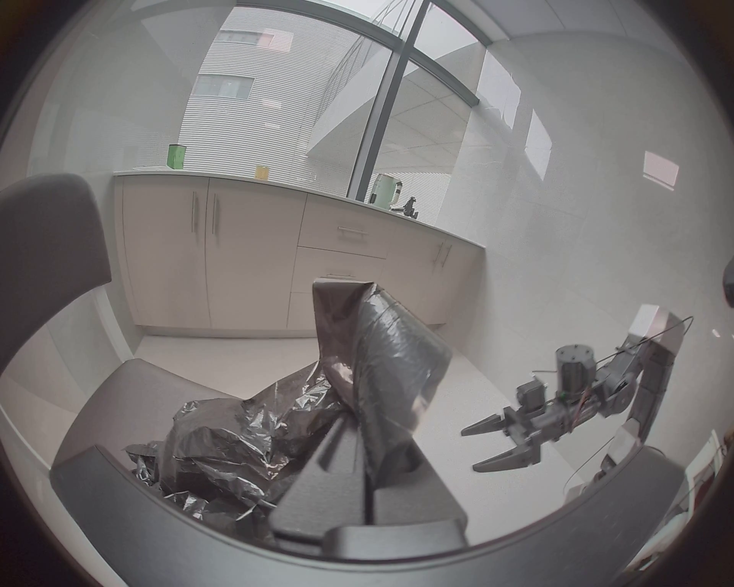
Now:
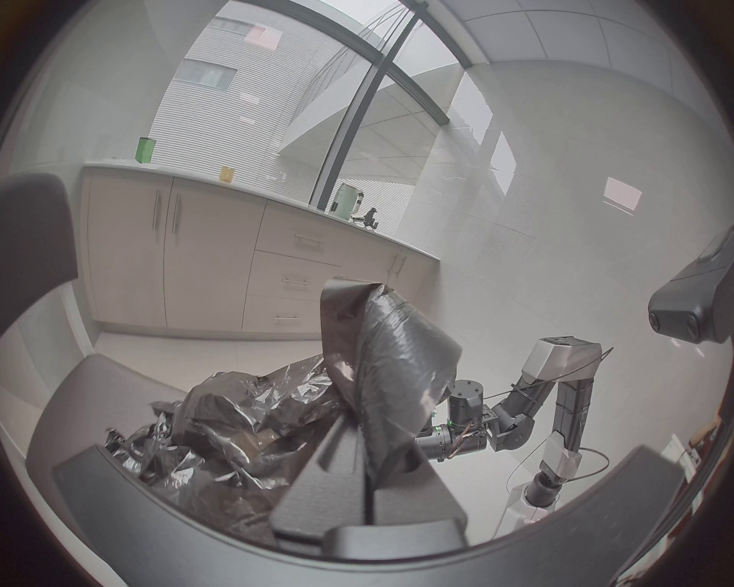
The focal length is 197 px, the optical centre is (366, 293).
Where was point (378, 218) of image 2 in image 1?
[417, 207]
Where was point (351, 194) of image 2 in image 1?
[389, 184]
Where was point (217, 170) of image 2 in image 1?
[251, 171]
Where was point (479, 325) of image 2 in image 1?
[530, 315]
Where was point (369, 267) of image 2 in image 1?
[413, 258]
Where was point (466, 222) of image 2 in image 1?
[509, 206]
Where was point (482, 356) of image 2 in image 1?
[534, 348]
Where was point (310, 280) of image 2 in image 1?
[355, 274]
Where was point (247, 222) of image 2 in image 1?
[288, 218]
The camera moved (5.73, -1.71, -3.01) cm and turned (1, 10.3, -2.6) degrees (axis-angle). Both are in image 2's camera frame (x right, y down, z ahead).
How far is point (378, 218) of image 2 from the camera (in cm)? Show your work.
Same point in image 1: (417, 207)
Lens distortion: small
Without the rotation = (417, 207) rotated by (-1, -10.3, 2.6) degrees = (384, 215)
Parallax in x = 384 - 378 = 6 px, too small to triangulate
Estimated depth ≈ 160.5 cm
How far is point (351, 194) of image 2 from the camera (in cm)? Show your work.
Same point in image 1: (389, 184)
Lens distortion: too large to triangulate
Estimated depth ≈ 120.9 cm
